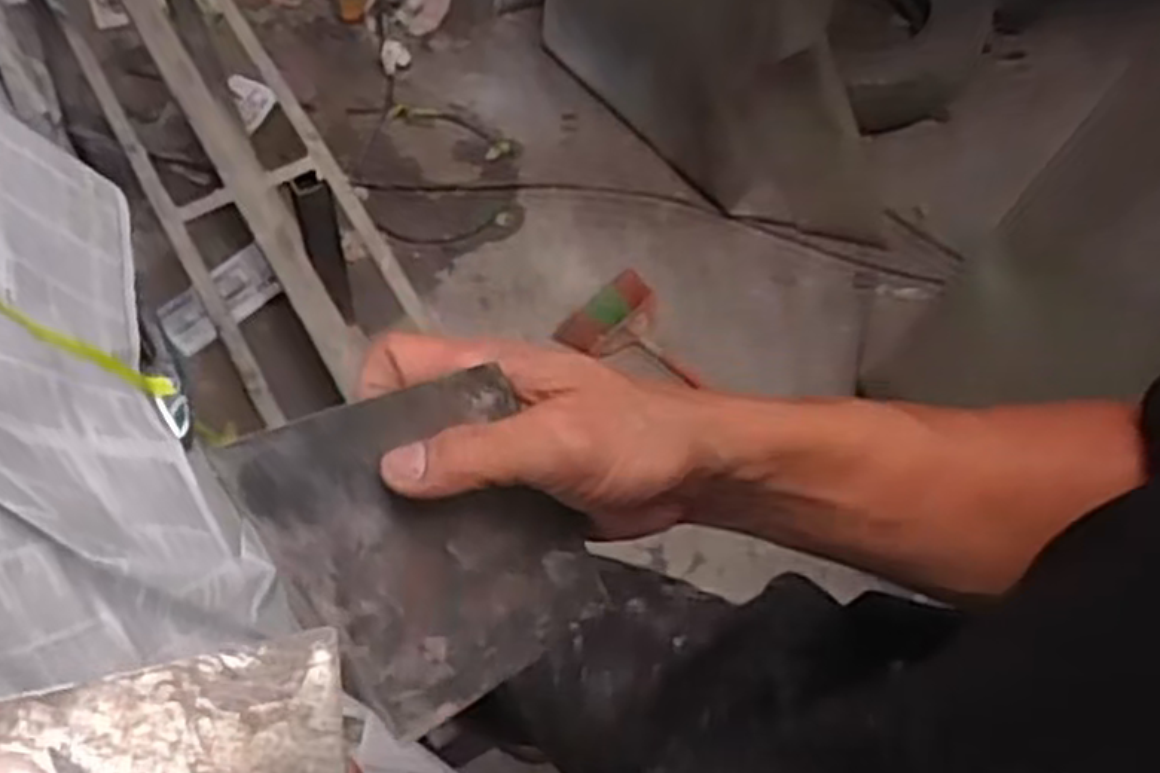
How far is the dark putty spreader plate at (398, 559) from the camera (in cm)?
39.7
